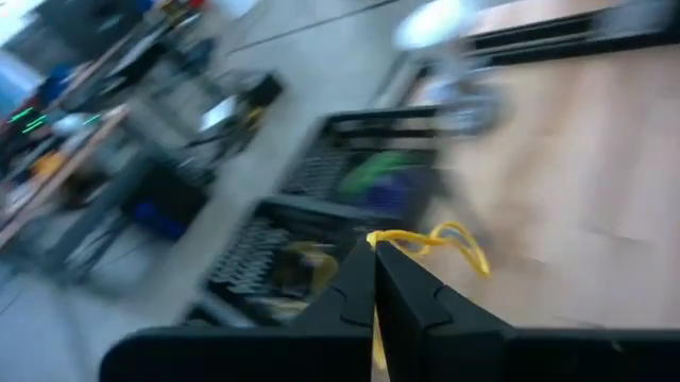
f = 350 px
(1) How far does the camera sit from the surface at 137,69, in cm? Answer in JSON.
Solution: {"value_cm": 293.6}
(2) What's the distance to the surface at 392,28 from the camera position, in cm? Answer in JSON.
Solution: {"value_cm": 269.0}
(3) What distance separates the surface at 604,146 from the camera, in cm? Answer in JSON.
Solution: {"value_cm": 39.5}
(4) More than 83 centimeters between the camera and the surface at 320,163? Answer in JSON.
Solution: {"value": false}
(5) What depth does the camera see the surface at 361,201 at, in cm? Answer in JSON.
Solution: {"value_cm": 36.3}
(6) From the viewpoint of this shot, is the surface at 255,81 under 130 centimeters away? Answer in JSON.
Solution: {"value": false}
